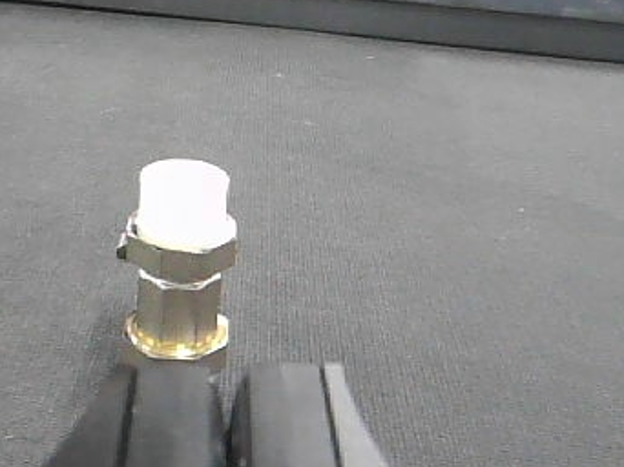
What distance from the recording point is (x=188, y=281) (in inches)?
12.43

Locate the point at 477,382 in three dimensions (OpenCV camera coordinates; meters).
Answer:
(0.070, 0.063, 0.406)

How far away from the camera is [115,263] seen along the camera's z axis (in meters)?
0.445

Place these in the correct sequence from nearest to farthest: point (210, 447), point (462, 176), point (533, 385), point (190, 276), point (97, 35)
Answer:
point (210, 447), point (190, 276), point (533, 385), point (462, 176), point (97, 35)

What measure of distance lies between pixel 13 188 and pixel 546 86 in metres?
0.528

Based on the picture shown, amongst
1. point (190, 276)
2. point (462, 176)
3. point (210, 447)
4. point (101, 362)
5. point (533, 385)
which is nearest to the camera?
point (210, 447)

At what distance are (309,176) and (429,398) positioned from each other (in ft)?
0.747

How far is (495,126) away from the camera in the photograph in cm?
72.6

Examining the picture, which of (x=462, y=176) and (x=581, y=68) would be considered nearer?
(x=462, y=176)

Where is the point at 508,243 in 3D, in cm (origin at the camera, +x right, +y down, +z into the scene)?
(11.1, 0.5, 53.5)

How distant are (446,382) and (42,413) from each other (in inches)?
6.71

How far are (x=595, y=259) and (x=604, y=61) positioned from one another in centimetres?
50.2

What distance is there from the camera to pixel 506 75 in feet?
2.865

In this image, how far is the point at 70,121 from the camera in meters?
0.609

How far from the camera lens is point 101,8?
897 millimetres

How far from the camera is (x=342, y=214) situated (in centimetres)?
53.9

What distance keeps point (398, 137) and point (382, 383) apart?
12.31 inches

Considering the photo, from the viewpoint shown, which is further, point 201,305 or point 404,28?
point 404,28

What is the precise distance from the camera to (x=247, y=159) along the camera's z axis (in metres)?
0.592

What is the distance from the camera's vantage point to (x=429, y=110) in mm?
738

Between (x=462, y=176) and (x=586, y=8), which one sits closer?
(x=462, y=176)

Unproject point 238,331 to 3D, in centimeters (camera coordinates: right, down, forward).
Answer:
(-3.3, 4.4, 41.0)

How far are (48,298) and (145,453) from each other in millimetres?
338
